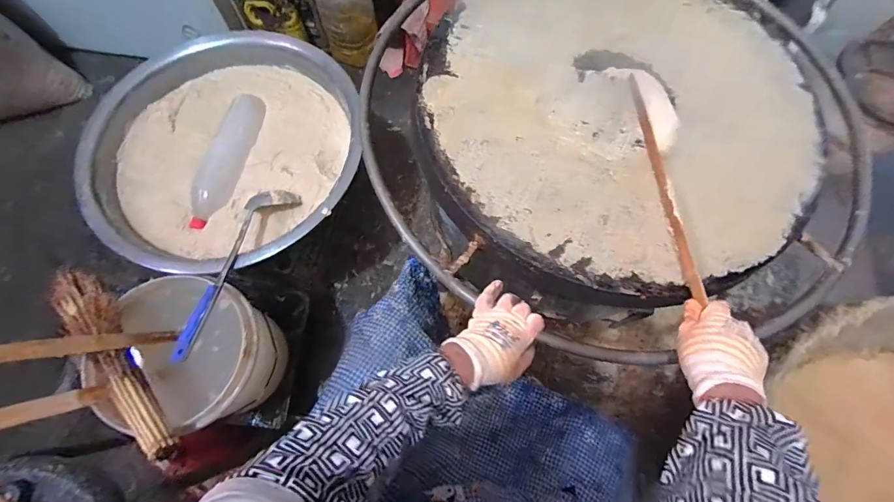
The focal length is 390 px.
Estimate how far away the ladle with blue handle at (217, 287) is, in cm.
66.8
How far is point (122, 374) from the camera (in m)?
0.59
